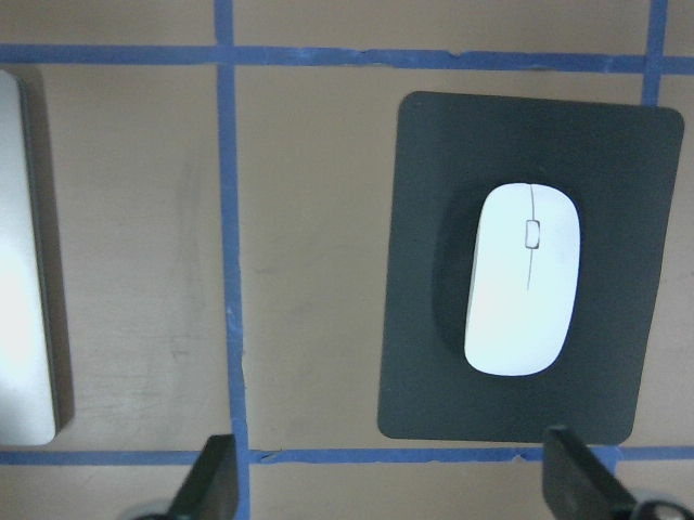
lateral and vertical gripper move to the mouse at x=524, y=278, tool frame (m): right by 0.083, up by 0.034
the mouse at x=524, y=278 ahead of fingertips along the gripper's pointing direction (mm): 119
